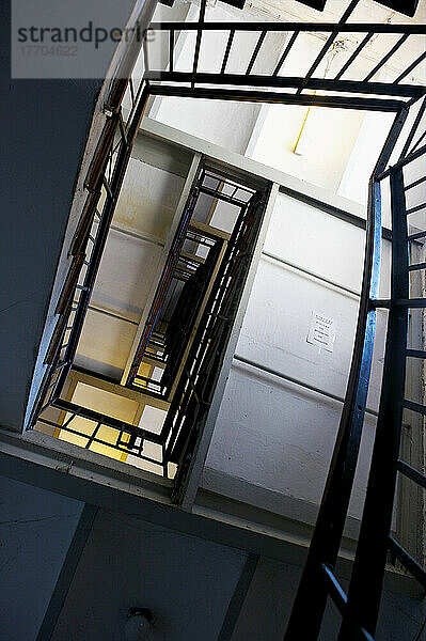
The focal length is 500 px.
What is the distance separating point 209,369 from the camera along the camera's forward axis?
3.26 meters

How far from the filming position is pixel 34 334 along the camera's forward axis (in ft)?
6.77

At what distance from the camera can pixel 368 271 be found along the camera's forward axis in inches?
73.5

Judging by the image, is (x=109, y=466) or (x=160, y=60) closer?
(x=109, y=466)

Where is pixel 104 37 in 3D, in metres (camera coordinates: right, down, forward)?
(-0.27, -0.71, 1.25)

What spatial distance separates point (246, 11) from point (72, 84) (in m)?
3.63

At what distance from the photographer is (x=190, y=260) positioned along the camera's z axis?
5.80 metres

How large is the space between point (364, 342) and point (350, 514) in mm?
1698

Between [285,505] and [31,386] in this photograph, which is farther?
[285,505]

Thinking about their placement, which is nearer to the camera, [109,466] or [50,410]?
[109,466]

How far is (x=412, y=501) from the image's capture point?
301 cm

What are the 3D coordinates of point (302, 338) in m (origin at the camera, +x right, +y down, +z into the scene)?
(0.59, 0.12, 3.29)

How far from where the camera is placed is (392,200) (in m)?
1.99

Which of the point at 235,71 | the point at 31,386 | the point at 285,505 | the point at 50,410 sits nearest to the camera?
the point at 31,386

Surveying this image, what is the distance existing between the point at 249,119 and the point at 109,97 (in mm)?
2848

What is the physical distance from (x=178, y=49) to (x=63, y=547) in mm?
3545

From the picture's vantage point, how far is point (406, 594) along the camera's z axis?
2.56 metres

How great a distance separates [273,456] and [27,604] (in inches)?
60.4

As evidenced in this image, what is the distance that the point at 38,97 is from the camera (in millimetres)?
1386

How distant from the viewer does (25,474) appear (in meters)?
2.41

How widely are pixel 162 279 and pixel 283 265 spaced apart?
0.93 metres

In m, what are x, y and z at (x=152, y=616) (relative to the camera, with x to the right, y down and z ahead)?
(-0.32, 1.55, 2.62)

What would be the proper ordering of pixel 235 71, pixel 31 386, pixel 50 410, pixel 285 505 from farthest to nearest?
pixel 50 410
pixel 235 71
pixel 285 505
pixel 31 386
